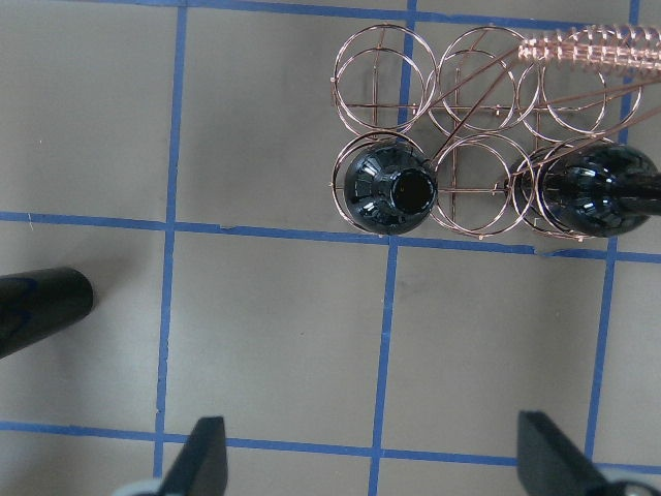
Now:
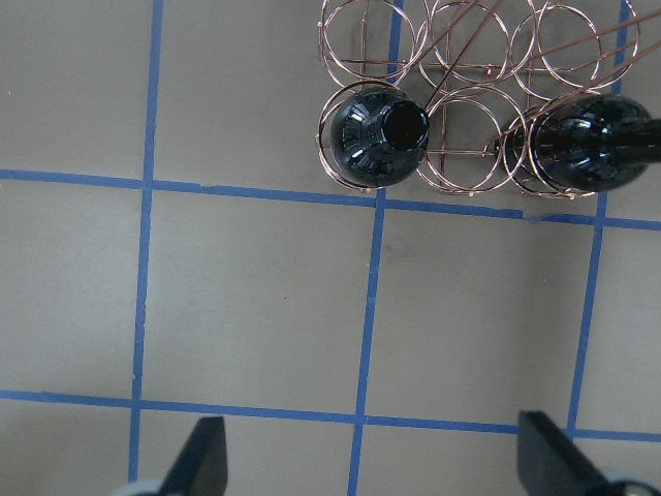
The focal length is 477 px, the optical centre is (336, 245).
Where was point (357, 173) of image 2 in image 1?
[369, 222]
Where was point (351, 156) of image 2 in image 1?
[363, 207]
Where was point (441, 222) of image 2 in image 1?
[453, 258]
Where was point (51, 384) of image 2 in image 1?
[78, 418]
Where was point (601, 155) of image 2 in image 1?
[605, 204]
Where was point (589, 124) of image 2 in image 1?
[593, 173]
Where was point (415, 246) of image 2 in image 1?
[428, 282]
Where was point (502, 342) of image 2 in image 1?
[516, 376]
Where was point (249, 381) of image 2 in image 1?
[268, 415]
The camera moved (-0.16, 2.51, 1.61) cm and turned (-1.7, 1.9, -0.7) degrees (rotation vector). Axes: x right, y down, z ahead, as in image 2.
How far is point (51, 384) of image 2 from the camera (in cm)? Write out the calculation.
Match in image 1: (78, 418)
Lens distortion: small
Without the rotation = (78, 418) rotated by (1.7, -1.9, 0.7) degrees = (58, 402)
Disparity in y = 402 - 384 = 18 px
Pixels from centre = 402 - 245 = 157 px
Depth = (focal length * move down - pixels from centre * move ahead) / disparity = (477 * 2.51 - 157 * 1.61) / 18 = (1197.27 - 252.77) / 18 = 944.5 / 18 = 52.5 cm
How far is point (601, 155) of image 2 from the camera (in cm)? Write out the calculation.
Match in image 1: (605, 204)
Lens distortion: small
Without the rotation = (605, 204) rotated by (1.7, -1.9, 0.7) degrees = (586, 194)
Disparity in y = 194 - 155 = 39 px
Pixels from centre = 194 - 245 = -51 px
Depth = (focal length * move down - pixels from centre * move ahead) / disparity = (477 * 2.51 - (-51) * 1.61) / 39 = (1197.27 - (-82.11)) / 39 = 1279.38 / 39 = 32.8 cm
